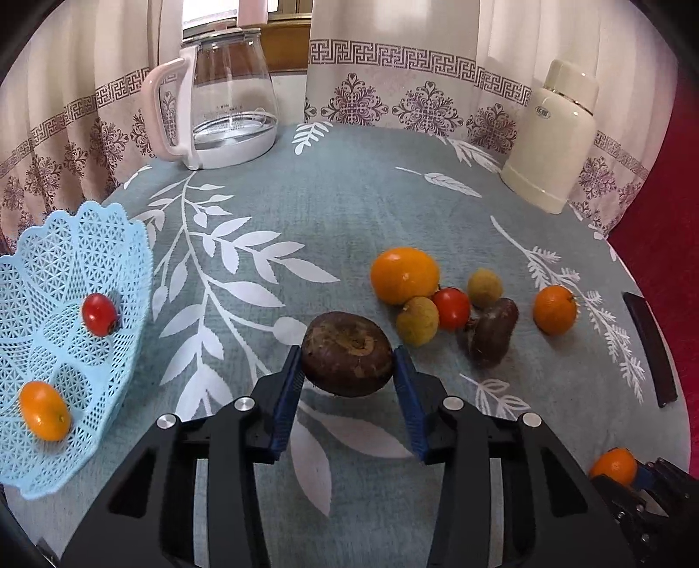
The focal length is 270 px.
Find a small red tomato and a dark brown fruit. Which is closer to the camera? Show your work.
Small red tomato: pixel (452, 304), depth ≈ 15.5 cm
Dark brown fruit: pixel (345, 351), depth ≈ 10.6 cm
Compare the depths: 10.6 < 15.5
Answer: dark brown fruit
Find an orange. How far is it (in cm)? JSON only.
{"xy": [401, 275], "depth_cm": 15.8}
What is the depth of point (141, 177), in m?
0.272
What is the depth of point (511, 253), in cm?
22.4
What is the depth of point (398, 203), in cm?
25.4
